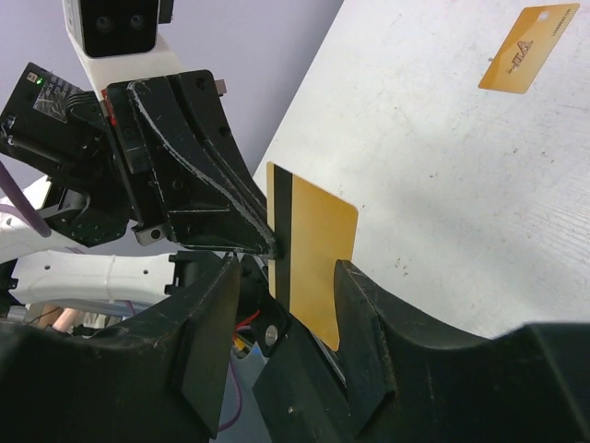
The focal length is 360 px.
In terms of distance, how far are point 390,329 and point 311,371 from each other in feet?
1.324

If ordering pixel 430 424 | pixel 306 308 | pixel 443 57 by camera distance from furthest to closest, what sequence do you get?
pixel 443 57 → pixel 306 308 → pixel 430 424

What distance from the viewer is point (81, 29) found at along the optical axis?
18.8 cm

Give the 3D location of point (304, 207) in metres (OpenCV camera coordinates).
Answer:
(0.005, -0.006, 0.157)

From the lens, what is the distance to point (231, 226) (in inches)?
7.87

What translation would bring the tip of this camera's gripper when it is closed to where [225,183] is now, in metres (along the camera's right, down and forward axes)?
(-0.033, -0.038, 0.044)

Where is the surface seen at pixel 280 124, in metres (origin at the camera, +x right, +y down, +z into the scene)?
(-0.025, -0.194, 0.732)

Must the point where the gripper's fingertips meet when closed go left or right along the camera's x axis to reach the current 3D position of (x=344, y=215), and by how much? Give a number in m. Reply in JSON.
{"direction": "right", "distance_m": 0.023}

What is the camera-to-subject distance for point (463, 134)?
14.63 inches

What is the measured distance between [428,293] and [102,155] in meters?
0.308

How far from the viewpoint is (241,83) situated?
723 mm

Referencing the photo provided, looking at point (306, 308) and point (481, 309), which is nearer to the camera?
point (306, 308)

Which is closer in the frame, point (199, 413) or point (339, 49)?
point (199, 413)

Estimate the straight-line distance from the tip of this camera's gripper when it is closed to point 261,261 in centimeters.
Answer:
47.7

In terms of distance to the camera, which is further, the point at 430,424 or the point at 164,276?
the point at 164,276

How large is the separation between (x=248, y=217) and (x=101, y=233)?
0.205 metres

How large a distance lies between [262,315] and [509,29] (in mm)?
473

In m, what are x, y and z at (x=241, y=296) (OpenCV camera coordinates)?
(-0.078, 0.116, 0.553)

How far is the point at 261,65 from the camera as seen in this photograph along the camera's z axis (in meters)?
0.722

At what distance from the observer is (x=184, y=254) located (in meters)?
0.511

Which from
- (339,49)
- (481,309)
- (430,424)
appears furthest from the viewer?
(339,49)

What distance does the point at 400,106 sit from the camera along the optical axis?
1.510 feet

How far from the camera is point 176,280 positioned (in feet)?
1.600

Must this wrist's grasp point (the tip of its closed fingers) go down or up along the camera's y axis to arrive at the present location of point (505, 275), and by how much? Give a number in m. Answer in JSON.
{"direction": "down", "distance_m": 0.027}

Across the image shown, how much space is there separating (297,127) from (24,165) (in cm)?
46.0

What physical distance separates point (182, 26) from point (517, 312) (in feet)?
2.178

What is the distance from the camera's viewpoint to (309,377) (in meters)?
0.444
